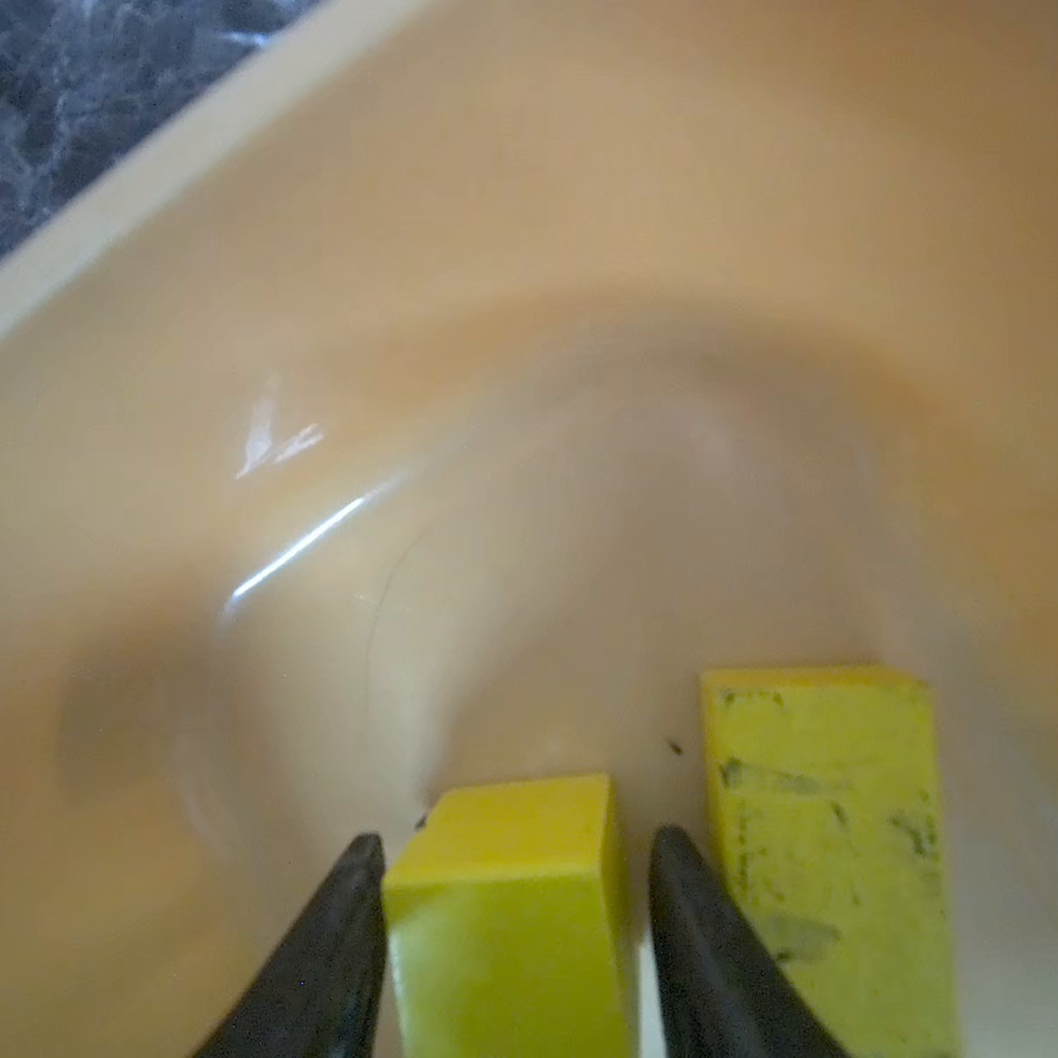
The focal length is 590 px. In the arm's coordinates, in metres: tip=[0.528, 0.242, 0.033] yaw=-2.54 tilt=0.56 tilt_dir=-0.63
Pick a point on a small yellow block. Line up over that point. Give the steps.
Small yellow block: pixel (505, 915)
Going straight down, the gripper lands at: (518, 862)
Gap right in the image ≈ 0.003 m
Gap up in the image ≈ 0.002 m
Image right, in the arm's axes = (cos(yaw), sin(yaw)) = (cos(-2.54), sin(-2.54)) = (-0.824, -0.566)
Image up, in the arm's axes = (-sin(yaw), cos(yaw)) = (0.566, -0.824)
Move = gap right × image right + gap up × image up = 0.003 × (-0.824, -0.566) + 0.002 × (0.566, -0.824) = (-0.001, -0.003) m
Target = tip + move = (0.528, 0.242) + (-0.001, -0.003) = (0.527, 0.239) m
Length of the move = √((-0.001)² + (-0.003)²) = 0.003 m
Lined up already (within 0.02 m)? 0.003 < 0.02, so yes
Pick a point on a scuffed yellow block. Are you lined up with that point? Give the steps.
Scuffed yellow block: pixel (826, 823)
Going straight down, the gripper lands at: (518, 862)
Gap right in the image ≈ 0.045 m
Gap up in the image ≈ 0.010 m
Image right, in the arm's axes = (cos(yaw), sin(yaw)) = (cos(-2.54), sin(-2.54)) = (-0.824, -0.566)
Image up, in the arm's axes = (-sin(yaw), cos(yaw)) = (0.566, -0.824)
Move = gap right × image right + gap up × image up = 0.045 × (-0.824, -0.566) + 0.010 × (0.566, -0.824) = (-0.031, -0.034) m
Target = tip + move = (0.528, 0.242) + (-0.031, -0.034) = (0.497, 0.208) m
Length of the move = √((-0.031)² + (-0.034)²) = 0.046 m
Lined up (within 0.02 m)? 0.046 ≥ 0.02, so no
